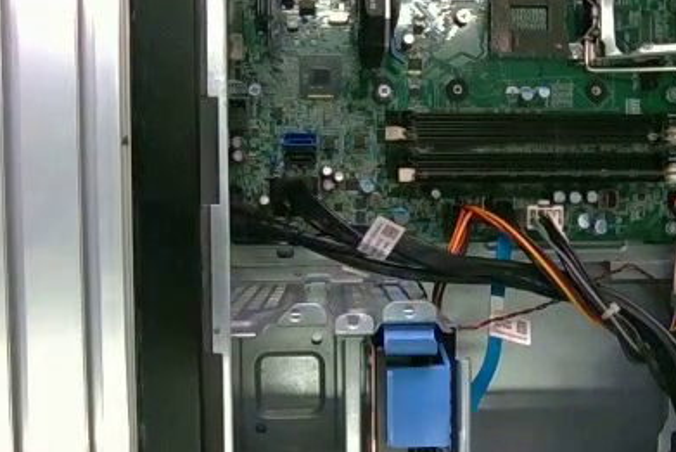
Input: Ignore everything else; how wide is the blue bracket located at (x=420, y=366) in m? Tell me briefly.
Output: The real-world width of the blue bracket located at (x=420, y=366) is close to 0.020 m.
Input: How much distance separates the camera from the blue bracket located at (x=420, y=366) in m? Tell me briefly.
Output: From the lens, the blue bracket located at (x=420, y=366) is about 0.223 m away.
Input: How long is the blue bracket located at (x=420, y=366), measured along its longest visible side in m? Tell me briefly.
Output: The estimate for the length of the blue bracket located at (x=420, y=366) is 0.040 m.
